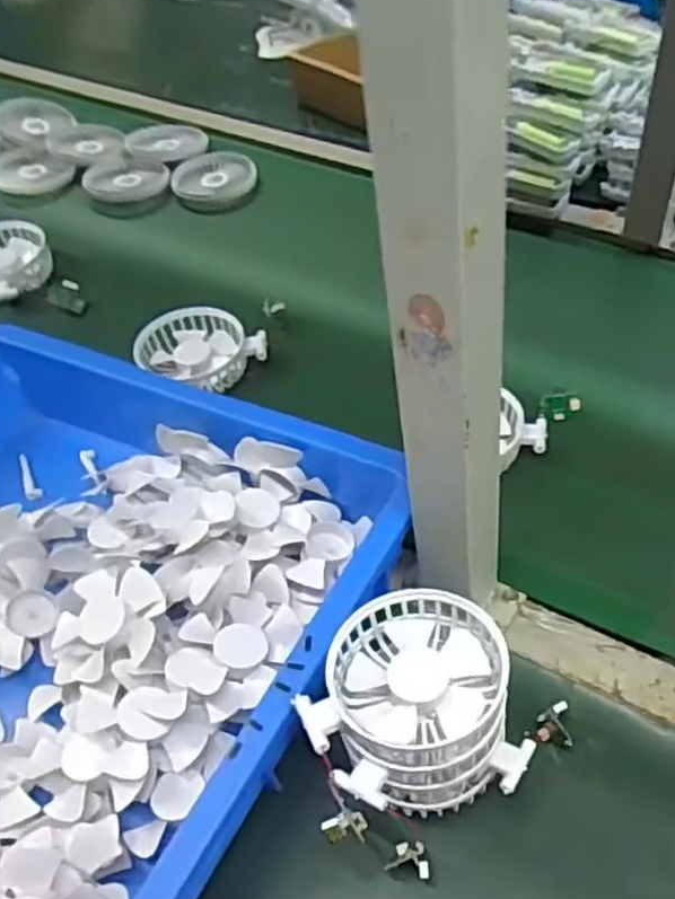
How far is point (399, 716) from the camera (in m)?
0.40
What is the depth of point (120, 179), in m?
0.86
